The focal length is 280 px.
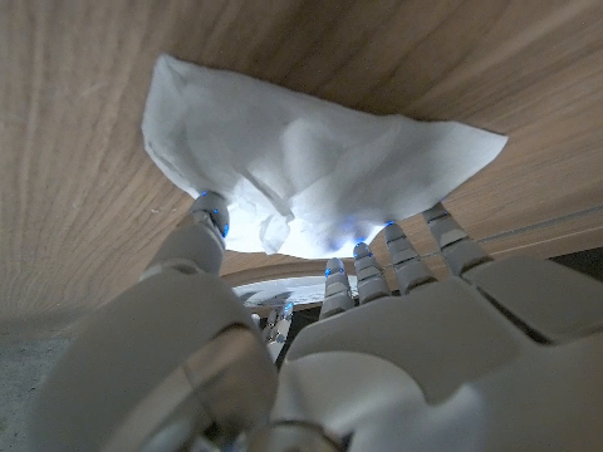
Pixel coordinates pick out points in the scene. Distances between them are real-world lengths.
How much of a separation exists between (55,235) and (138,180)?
0.091 meters

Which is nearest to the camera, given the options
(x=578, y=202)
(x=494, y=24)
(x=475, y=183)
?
(x=494, y=24)

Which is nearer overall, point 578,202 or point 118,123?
point 118,123

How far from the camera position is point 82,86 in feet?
0.294

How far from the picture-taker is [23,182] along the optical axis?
13.3 centimetres

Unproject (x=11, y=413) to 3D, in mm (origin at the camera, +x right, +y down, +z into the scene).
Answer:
(-696, 422, 763)

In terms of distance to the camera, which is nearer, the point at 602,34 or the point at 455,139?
the point at 602,34

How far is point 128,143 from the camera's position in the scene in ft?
0.373

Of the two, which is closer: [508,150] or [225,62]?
[225,62]

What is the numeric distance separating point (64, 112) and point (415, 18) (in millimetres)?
109

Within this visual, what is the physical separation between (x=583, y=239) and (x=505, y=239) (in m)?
0.151

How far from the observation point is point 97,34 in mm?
76

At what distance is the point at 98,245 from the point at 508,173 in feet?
0.875

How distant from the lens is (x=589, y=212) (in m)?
0.229

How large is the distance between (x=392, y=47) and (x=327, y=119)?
2.8cm

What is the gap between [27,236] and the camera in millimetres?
185

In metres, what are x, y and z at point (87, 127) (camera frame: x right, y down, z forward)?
(-0.071, -0.030, 0.105)

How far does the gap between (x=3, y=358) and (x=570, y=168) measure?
1144mm

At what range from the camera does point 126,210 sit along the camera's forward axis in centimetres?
16.2

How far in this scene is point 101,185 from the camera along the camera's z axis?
5.45 inches

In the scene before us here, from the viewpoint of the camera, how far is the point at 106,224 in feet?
0.579

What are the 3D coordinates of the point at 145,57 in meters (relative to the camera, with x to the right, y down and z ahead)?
(-0.041, -0.042, 0.082)

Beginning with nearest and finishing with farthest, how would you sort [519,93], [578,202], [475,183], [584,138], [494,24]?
[494,24] → [519,93] → [584,138] → [475,183] → [578,202]
